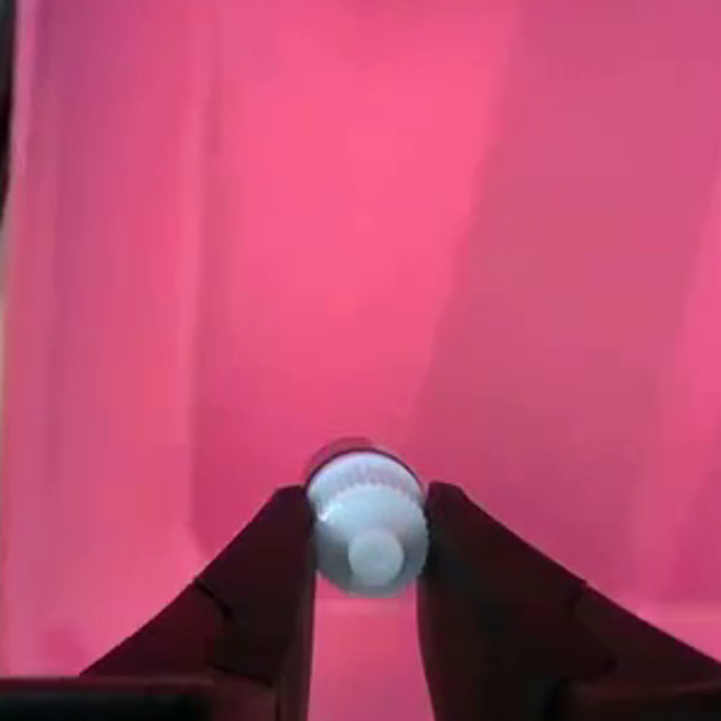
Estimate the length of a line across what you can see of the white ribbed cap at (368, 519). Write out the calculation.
Physical span ~ 1.8 cm
Opposite edges: (360, 453), (379, 596)
Span in pixels = sqrt((379 - 360)**2 + (596 - 453)**2) = 144 px
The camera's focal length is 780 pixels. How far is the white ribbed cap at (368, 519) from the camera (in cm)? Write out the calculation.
Distance = focal length * physical span / span in pixels = 780 * 1.8 / 144 = 9.8 cm
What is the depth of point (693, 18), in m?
0.16
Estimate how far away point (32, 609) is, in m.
0.17
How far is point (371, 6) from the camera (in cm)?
17.0
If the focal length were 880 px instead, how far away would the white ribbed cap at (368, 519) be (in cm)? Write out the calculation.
Distance = focal length * physical span / span in pixels = 880 * 1.8 / 144 = 11.0 cm
